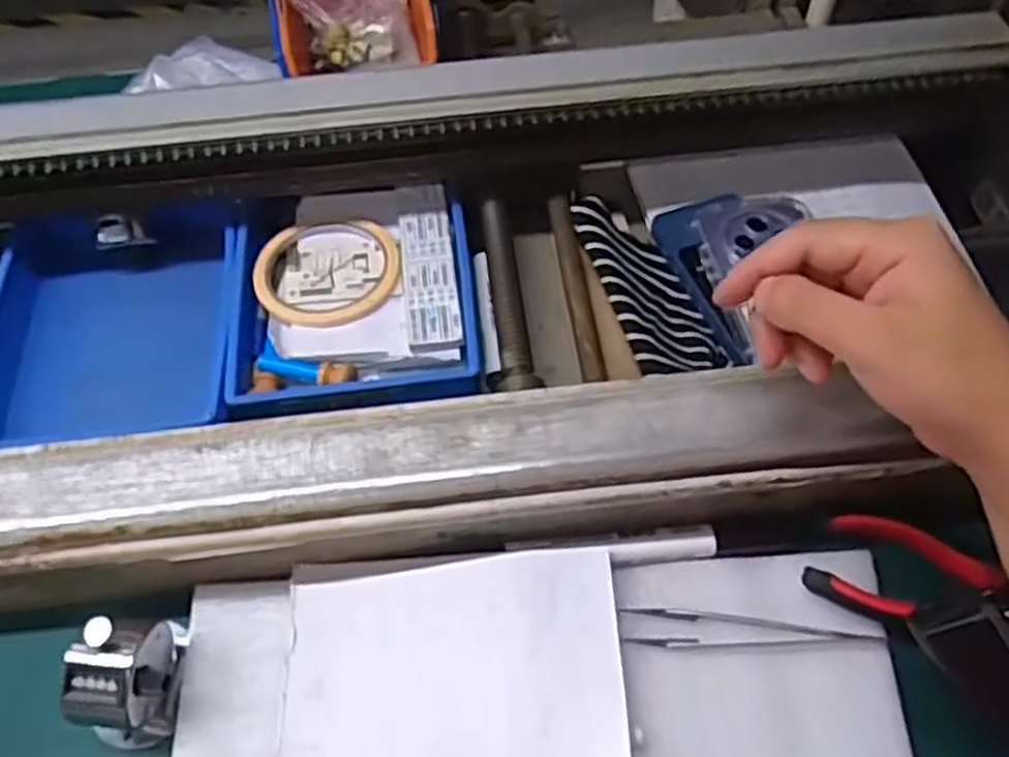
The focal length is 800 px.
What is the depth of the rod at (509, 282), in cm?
50.3
